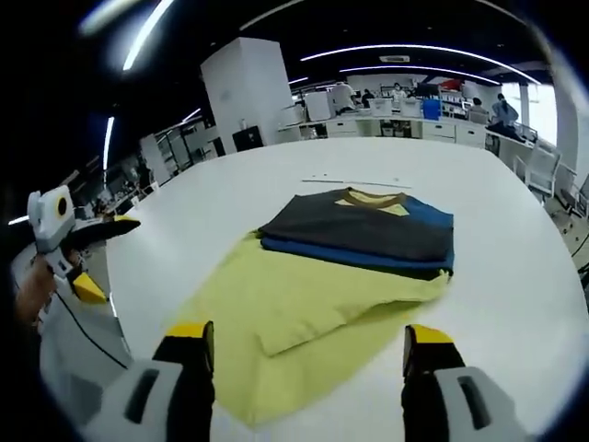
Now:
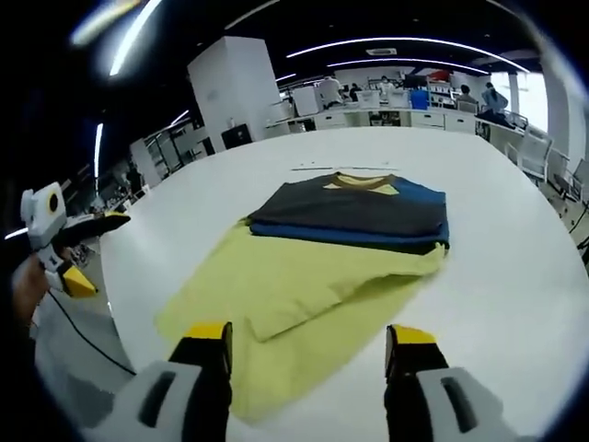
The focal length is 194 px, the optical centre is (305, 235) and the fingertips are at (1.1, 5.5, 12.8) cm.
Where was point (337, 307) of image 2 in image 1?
[342, 328]
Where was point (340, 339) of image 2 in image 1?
[342, 358]
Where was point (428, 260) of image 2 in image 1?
[432, 285]
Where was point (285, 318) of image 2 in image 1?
[292, 336]
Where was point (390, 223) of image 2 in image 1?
[398, 246]
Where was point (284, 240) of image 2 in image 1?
[294, 257]
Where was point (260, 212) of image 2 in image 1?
[272, 226]
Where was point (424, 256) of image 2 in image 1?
[429, 282]
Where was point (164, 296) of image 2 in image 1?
[173, 304]
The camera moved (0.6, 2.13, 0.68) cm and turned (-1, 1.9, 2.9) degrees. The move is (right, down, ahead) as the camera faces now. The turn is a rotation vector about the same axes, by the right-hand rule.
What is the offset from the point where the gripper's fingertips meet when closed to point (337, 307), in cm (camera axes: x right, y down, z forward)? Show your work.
In image 1: (342, 328)
Lens distortion: too large to triangulate
Depth ~ 17.8 cm
Right of the camera ~ 3.1 cm
Down from the camera ~ 7.0 cm
Offset = (right, down, depth) - fingertips = (3.1, 7.0, 17.8) - (1.1, 5.5, 12.8) = (2.0, 1.5, 5.0) cm
Is that point where the fingertips would close? no
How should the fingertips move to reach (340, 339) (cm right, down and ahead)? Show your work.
In image 1: (342, 358)
Lens distortion: too large to triangulate
Depth ~ 15.1 cm
Right of the camera ~ 3.1 cm
Down from the camera ~ 9.1 cm
Offset = (right, down, depth) - fingertips = (3.1, 9.1, 15.1) - (1.1, 5.5, 12.8) = (2.0, 3.6, 2.3) cm
Is that point where the fingertips would close? no
